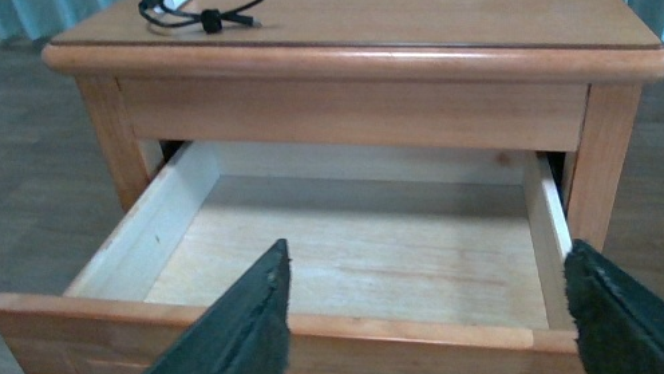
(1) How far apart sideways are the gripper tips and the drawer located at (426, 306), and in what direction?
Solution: Right by 1.3 in
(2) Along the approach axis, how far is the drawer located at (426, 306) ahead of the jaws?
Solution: 8.9 in
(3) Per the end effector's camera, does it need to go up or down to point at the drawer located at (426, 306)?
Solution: Down
